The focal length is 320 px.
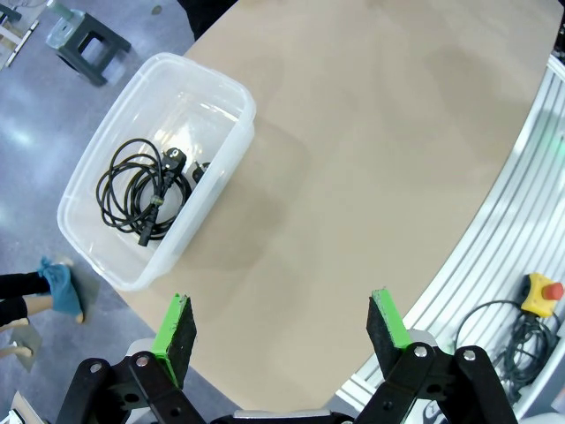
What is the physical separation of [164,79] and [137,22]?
69.34 inches

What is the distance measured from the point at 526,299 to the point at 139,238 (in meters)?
0.768

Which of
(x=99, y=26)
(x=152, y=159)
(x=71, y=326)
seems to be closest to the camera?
(x=152, y=159)

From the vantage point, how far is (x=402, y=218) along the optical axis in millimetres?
472

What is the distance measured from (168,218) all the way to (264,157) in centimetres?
18.8

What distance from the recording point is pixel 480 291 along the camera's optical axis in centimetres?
57.3

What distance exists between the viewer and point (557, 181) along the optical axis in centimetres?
56.1

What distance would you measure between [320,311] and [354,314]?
5.2 cm

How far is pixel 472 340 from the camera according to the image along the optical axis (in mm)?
563

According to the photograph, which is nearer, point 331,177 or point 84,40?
point 331,177

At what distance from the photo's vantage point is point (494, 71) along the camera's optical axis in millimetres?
470

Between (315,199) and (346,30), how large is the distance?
1.073ft

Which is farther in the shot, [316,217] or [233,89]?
[316,217]

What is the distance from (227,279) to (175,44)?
1.645 m

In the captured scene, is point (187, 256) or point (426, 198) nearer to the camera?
point (426, 198)

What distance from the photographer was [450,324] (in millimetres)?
576

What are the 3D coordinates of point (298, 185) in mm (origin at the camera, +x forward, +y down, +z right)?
(500, -52, 28)

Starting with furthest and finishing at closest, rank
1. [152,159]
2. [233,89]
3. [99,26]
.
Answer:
[99,26], [152,159], [233,89]

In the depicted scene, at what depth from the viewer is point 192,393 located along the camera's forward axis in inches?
54.00

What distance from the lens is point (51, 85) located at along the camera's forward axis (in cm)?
173.9

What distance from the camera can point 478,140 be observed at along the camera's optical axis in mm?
465

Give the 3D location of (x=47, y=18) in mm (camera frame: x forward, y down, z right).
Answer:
(1882, -1781, -2087)

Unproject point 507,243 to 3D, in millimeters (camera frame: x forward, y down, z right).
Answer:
(572, 54, 490)
